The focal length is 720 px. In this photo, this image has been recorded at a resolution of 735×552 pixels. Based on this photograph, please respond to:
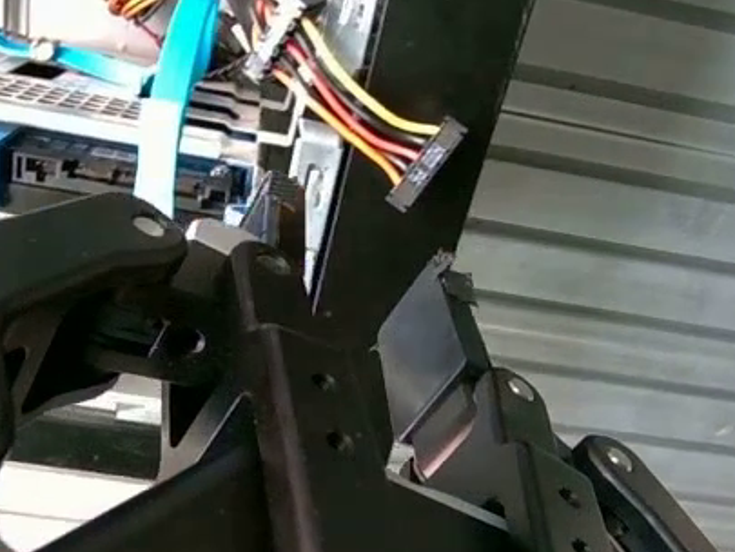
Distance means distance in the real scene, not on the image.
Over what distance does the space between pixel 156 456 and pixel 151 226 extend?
136 millimetres

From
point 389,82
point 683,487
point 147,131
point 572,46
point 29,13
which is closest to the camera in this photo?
point 147,131

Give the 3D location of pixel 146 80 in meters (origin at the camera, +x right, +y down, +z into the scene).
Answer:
(-0.079, -0.069, 0.253)

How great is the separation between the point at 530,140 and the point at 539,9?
6.1 cm

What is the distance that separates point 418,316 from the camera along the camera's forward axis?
152 millimetres

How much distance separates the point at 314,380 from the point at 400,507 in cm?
1.9

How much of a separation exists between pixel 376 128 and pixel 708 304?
0.315 m

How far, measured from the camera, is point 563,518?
0.306ft

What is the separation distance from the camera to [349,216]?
0.193 meters

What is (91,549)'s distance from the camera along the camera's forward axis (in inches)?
2.40

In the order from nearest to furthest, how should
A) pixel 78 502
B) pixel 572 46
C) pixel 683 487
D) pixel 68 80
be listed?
pixel 68 80 → pixel 572 46 → pixel 78 502 → pixel 683 487

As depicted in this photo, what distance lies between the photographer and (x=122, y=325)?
0.105 metres

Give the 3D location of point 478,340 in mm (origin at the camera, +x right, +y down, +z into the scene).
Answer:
(21, 13, 141)

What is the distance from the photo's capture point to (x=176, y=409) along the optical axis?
10.9cm

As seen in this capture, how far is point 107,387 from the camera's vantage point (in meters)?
0.104

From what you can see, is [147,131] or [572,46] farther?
[572,46]

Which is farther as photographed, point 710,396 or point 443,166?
point 710,396

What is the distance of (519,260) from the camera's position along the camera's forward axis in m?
0.400

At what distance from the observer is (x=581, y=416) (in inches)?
17.64

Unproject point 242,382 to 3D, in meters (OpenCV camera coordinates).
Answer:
(-0.016, 0.014, 0.092)

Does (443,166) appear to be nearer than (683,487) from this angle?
Yes

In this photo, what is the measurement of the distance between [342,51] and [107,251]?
102 millimetres

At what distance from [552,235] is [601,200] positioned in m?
0.030
